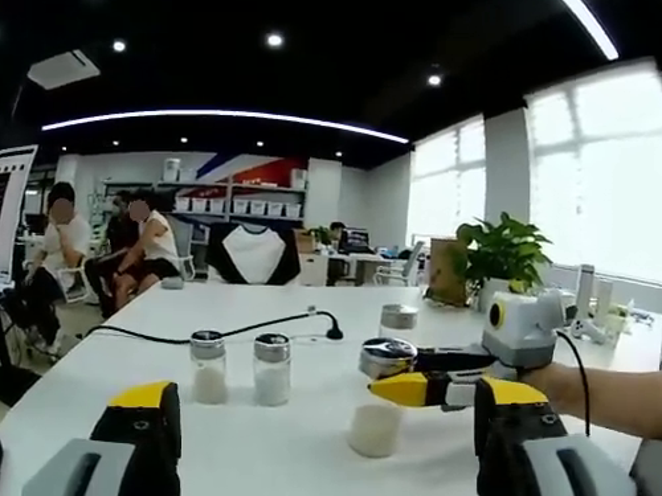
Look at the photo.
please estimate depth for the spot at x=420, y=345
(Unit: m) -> Somewhere near 0.553 m.
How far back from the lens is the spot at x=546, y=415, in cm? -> Around 6.0 cm.
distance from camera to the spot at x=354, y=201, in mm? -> 5456 mm.
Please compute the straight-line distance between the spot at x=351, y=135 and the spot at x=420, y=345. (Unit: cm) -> ~472.6 cm
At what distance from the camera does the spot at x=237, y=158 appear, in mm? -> That's 5013 mm.
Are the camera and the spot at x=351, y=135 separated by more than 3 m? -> yes
